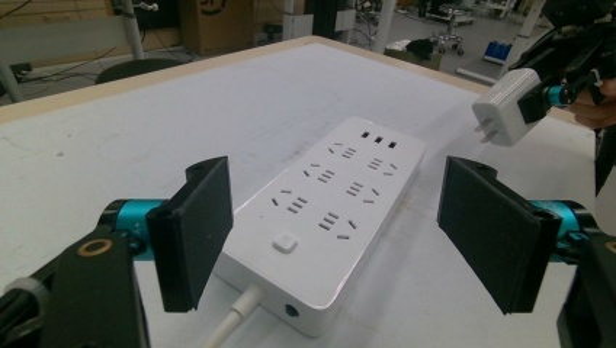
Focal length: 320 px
Scanning the image column by column from right to left, which do you reach first, the power strip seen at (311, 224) or the white plug adapter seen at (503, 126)?
the white plug adapter
Using column numbers that increase to the right, is the column of the white plug adapter the bigger number compared with the power strip?
yes
If the items were numbered upward starting from the bottom of the picture, which of the white plug adapter or the power strip gets the smaller number?
the power strip
